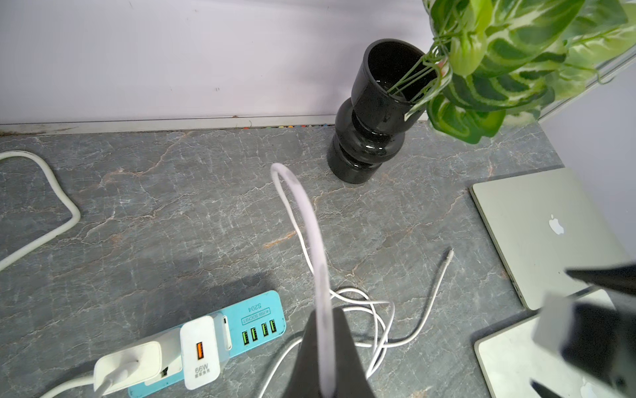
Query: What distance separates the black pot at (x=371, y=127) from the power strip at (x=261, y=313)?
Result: roughly 247mm
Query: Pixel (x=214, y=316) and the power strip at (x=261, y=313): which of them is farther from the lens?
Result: the power strip at (x=261, y=313)
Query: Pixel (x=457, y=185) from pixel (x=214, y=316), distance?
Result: roughly 449mm
